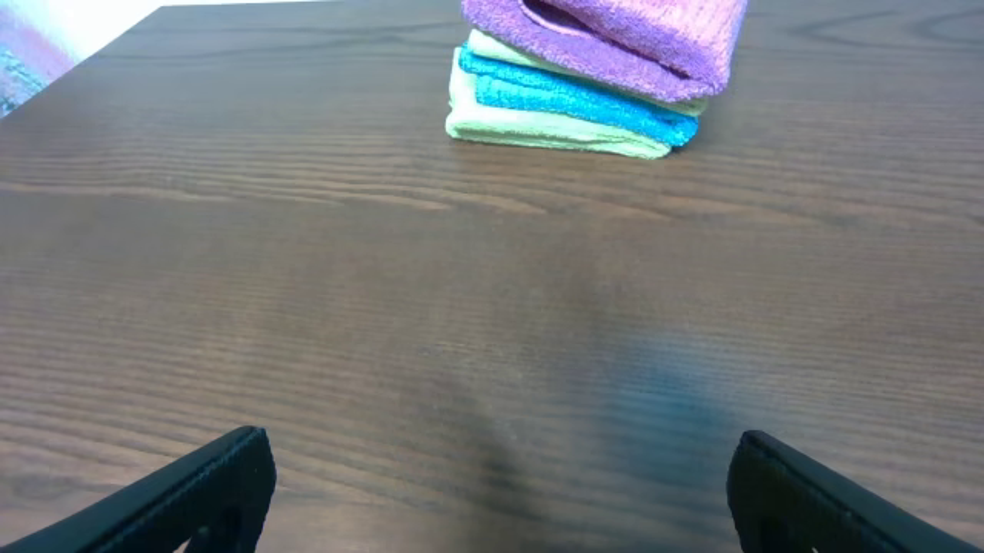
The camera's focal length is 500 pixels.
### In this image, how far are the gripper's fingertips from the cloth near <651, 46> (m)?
0.258

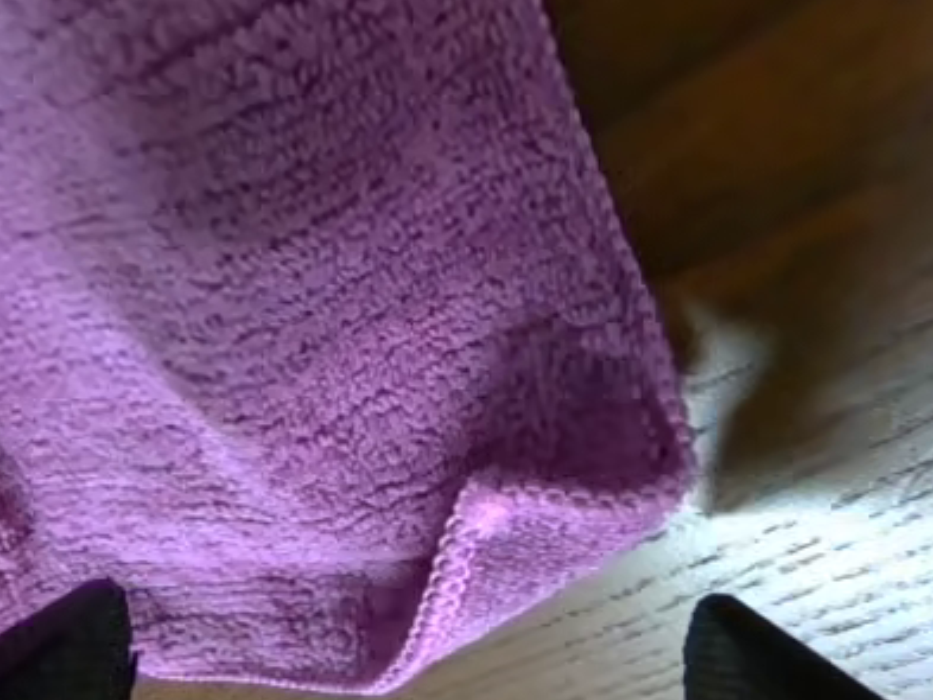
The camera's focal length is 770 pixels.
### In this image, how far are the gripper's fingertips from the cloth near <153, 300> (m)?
0.060

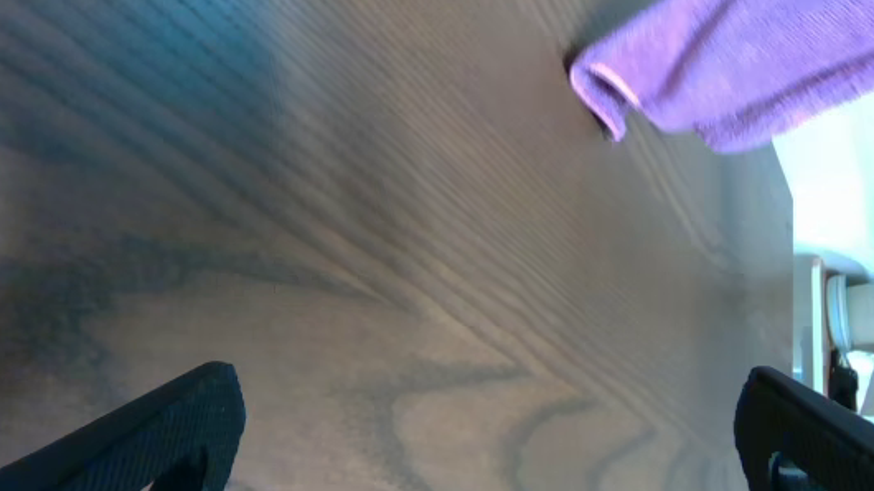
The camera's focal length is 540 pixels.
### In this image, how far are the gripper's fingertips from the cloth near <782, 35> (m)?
0.277

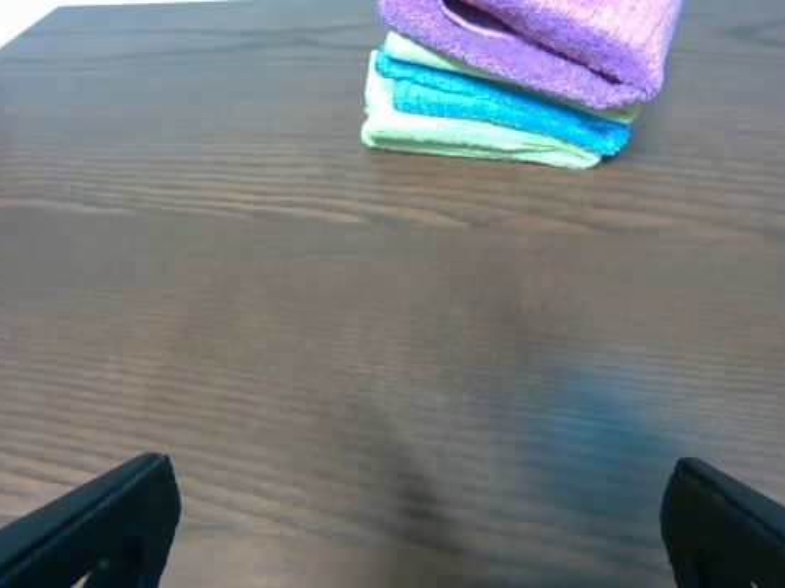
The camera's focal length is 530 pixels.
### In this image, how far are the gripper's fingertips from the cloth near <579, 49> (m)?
0.258

